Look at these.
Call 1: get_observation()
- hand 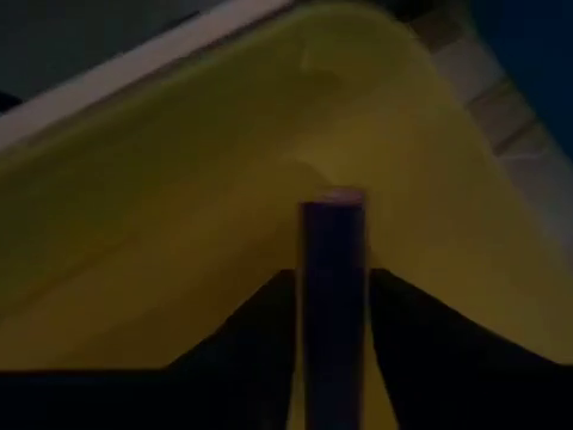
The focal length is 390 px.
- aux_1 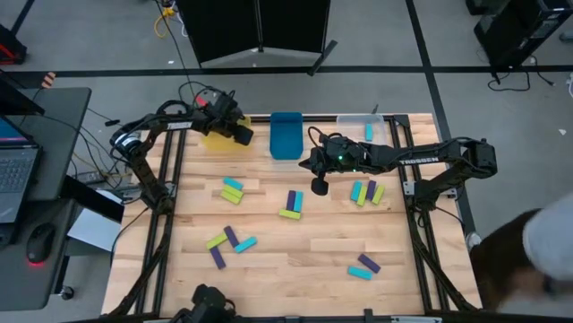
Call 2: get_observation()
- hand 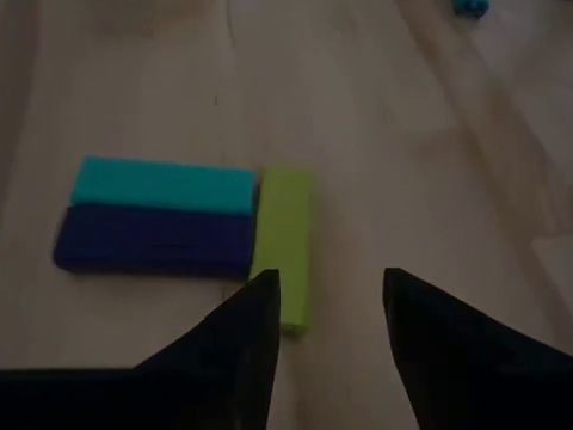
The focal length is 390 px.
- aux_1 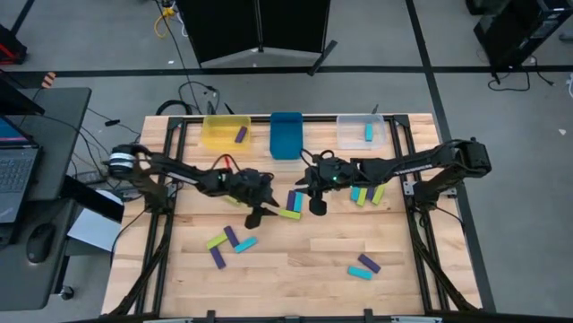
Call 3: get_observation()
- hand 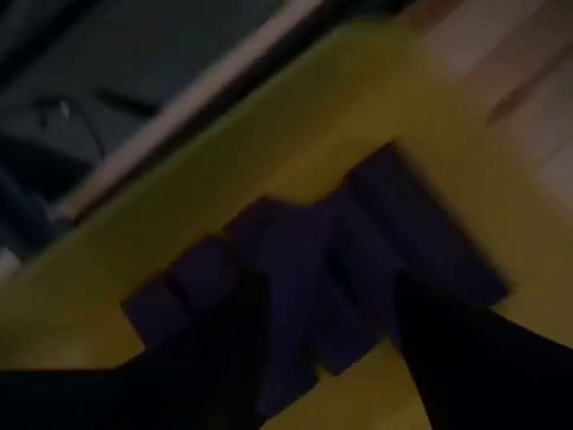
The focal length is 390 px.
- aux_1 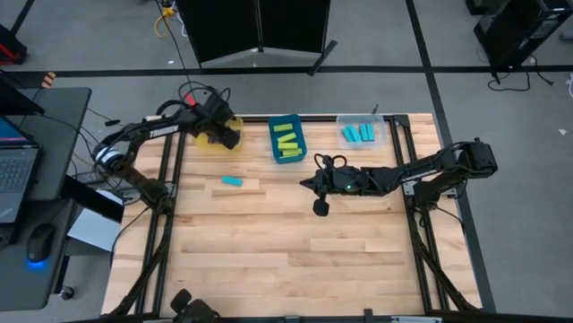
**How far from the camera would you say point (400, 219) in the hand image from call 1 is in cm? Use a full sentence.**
Point (400, 219) in the hand image from call 1 appears at a camera distance of 13.9 cm.

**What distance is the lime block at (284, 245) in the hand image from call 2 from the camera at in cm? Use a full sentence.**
The camera sees the lime block at (284, 245) in the hand image from call 2 at a depth of 16.3 cm.

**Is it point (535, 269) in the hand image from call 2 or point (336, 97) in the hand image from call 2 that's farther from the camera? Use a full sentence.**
Of the pair point (535, 269) in the hand image from call 2 and point (336, 97) in the hand image from call 2, the one farther out is point (336, 97) in the hand image from call 2.

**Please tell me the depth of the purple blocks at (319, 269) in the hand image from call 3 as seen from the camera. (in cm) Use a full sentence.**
The camera sees the purple blocks at (319, 269) in the hand image from call 3 at a depth of 13.6 cm.

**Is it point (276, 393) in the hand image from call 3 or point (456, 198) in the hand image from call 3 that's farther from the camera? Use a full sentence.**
From the camera's viewpoint, the farther of point (276, 393) in the hand image from call 3 and point (456, 198) in the hand image from call 3 is point (456, 198) in the hand image from call 3.

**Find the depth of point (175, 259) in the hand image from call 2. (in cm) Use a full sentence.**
The depth at point (175, 259) in the hand image from call 2 is 15.5 cm.

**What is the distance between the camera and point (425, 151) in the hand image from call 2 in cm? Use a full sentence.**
Point (425, 151) in the hand image from call 2 lies at roughly 22.3 cm from the camera.

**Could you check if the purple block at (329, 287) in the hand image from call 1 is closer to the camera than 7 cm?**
no

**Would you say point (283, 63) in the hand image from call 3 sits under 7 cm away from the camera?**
no

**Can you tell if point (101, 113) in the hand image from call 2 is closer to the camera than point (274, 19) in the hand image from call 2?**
yes

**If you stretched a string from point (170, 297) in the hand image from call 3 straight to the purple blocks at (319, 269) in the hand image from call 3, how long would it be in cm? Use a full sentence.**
The direct distance between point (170, 297) in the hand image from call 3 and the purple blocks at (319, 269) in the hand image from call 3 works out to 6.1 cm.

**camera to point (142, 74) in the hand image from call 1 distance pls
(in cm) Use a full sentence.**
The photo places point (142, 74) in the hand image from call 1 at a depth of 13.3 cm.

